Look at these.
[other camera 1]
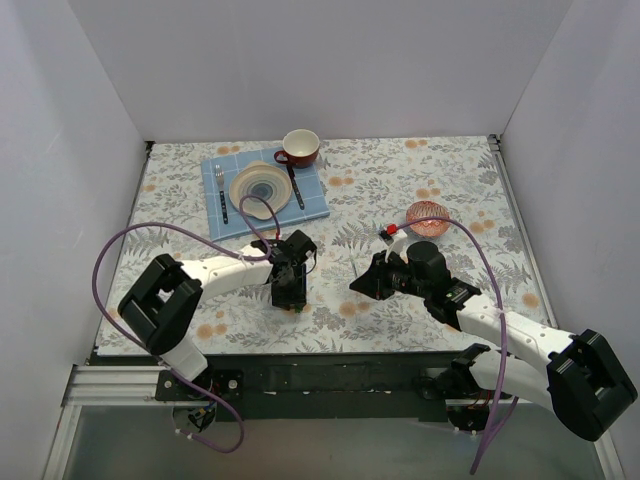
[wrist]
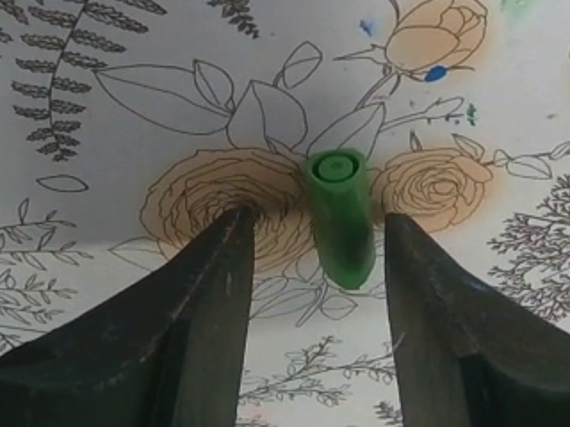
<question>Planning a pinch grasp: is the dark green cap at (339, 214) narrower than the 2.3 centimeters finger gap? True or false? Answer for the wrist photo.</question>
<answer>True.</answer>
